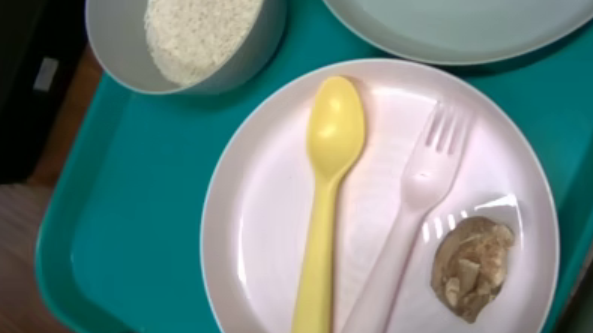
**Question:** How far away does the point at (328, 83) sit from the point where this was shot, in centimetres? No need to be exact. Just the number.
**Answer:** 26

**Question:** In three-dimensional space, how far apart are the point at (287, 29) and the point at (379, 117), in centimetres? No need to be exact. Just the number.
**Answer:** 8

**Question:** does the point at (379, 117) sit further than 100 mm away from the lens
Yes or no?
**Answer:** Yes.

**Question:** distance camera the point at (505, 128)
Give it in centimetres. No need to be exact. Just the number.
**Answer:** 22

